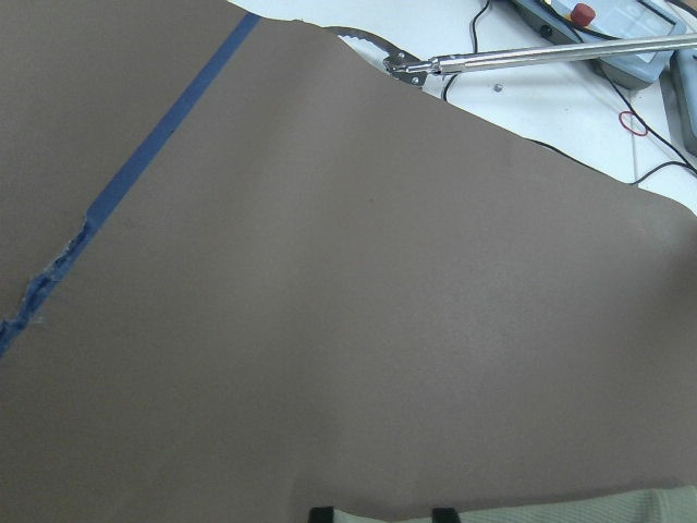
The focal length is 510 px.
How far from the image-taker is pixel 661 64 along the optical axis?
67.0 cm

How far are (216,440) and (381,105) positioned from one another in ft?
0.774

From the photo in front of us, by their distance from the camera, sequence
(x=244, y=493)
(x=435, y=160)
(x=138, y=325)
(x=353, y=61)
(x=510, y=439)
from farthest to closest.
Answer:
(x=353, y=61) > (x=435, y=160) > (x=510, y=439) > (x=138, y=325) > (x=244, y=493)

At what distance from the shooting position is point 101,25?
0.301m

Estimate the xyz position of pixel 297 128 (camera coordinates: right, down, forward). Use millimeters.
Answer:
(-31, -82, 306)

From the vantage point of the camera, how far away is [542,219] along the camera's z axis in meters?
0.328

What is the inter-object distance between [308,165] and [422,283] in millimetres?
94

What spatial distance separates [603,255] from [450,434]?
173 millimetres

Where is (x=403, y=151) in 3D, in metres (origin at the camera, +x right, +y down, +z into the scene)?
(0.035, -0.071, 0.322)

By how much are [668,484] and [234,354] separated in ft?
0.740

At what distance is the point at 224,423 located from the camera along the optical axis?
20.7 cm

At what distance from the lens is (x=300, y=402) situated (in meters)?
0.221

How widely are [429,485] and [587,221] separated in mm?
214

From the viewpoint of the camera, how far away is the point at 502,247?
0.999 ft

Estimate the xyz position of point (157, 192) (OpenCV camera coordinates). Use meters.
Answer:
(-0.096, -0.036, 0.254)

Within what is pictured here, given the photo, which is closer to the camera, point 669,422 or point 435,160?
point 669,422

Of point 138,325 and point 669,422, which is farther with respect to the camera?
point 669,422

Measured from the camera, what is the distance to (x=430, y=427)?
0.764ft

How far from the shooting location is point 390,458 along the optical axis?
0.220 m

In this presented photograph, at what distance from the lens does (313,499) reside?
0.203m

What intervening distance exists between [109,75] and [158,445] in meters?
0.206

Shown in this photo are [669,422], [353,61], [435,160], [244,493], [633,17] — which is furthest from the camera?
[633,17]

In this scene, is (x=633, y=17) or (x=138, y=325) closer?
(x=138, y=325)
